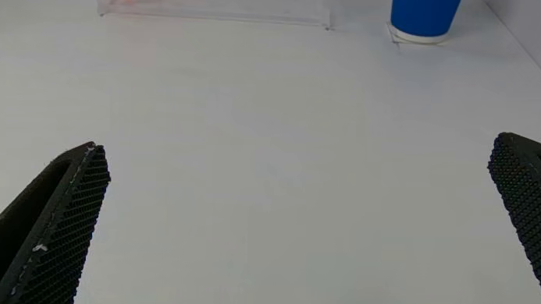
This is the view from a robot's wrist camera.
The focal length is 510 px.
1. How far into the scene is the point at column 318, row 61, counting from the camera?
0.464 meters.
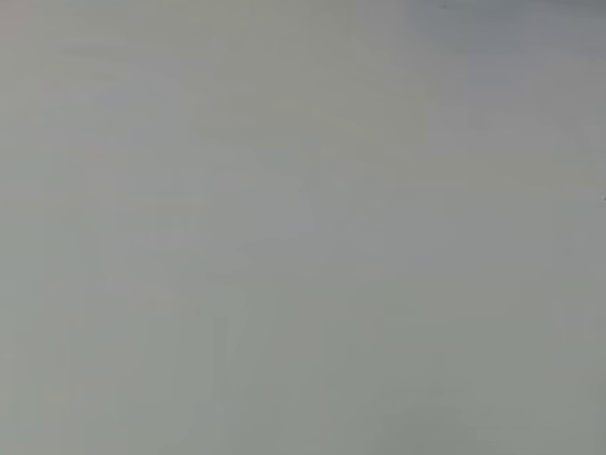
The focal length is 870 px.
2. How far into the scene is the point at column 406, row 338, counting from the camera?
0.295 meters.
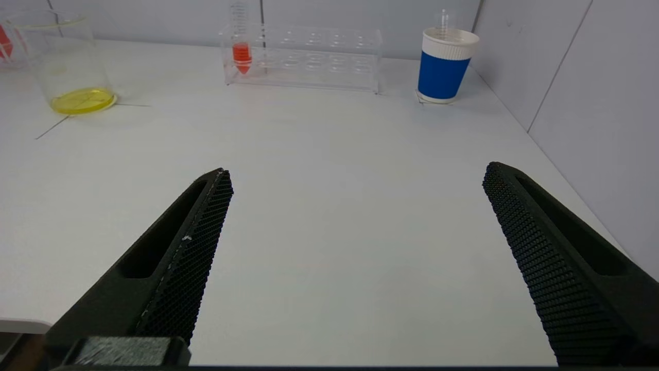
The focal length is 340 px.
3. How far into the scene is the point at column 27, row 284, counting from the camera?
0.234 meters.
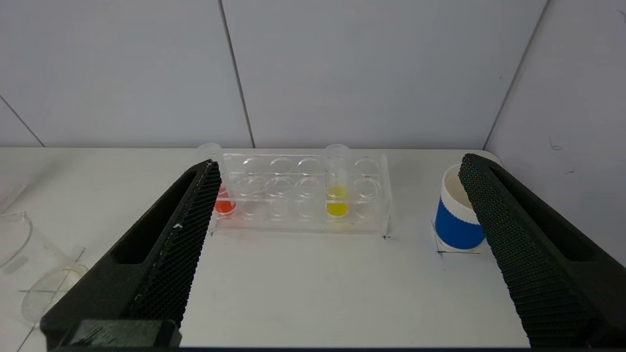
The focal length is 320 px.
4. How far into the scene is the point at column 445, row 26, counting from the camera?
0.404 meters.
